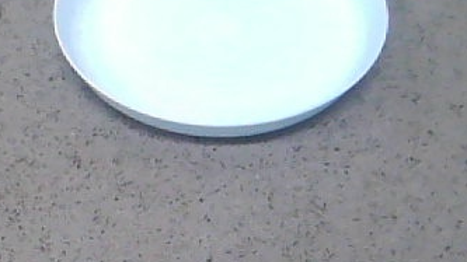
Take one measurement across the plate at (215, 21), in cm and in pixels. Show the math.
True span: about 18.1 cm
Edges: (55, 23), (387, 23)
Span in pixels = 387 - 55 = 332 px
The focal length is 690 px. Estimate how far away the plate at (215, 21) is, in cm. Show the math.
Distance = focal length * true span / span in pixels = 690 * 18.1 / 332 = 37.6 cm
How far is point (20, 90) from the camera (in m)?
0.379
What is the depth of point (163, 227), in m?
0.321
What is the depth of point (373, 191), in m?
0.329
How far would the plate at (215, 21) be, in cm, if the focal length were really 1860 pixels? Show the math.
Distance = focal length * true span / span in pixels = 1860 * 18.1 / 332 = 101.4 cm
